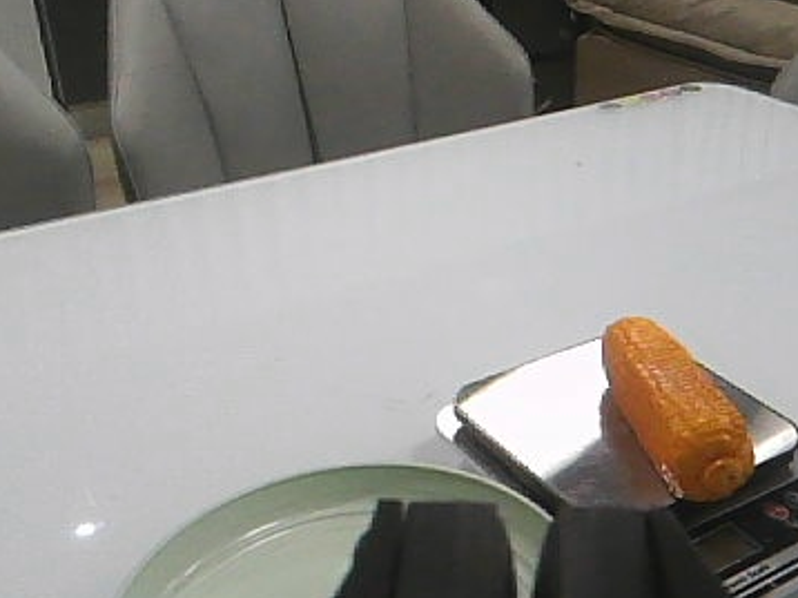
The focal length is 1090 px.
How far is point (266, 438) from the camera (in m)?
0.605
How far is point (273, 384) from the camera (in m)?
0.654
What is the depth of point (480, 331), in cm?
71.1
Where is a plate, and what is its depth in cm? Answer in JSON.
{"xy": [228, 596], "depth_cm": 47.8}
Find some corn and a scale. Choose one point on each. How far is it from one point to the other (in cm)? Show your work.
Corn: at (694, 436), depth ≈ 47.6 cm
Scale: at (540, 422), depth ≈ 54.9 cm
Difference in the image plane ≈ 6.6 cm
Depth difference = 54.9 − 47.6 = 7.3 cm
Straight-line distance = √(difference in the image plane² + depth difference²) = √(6.6² + 7.3²) = 9.8 cm
